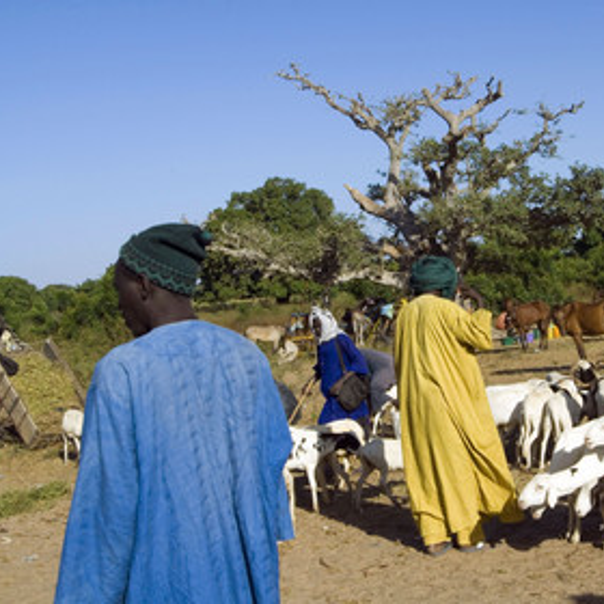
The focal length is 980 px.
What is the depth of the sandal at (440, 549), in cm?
608.0
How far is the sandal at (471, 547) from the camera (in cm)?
602.0
